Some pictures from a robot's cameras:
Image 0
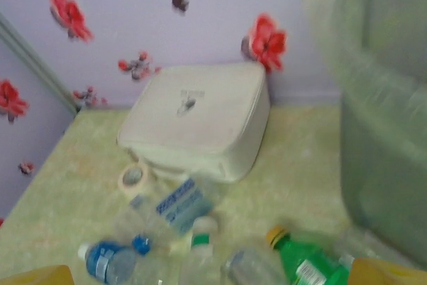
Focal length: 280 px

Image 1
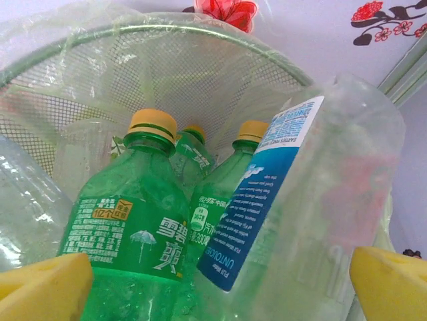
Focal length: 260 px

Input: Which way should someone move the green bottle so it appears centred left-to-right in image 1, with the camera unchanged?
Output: Right
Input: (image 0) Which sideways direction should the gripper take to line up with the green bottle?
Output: Right
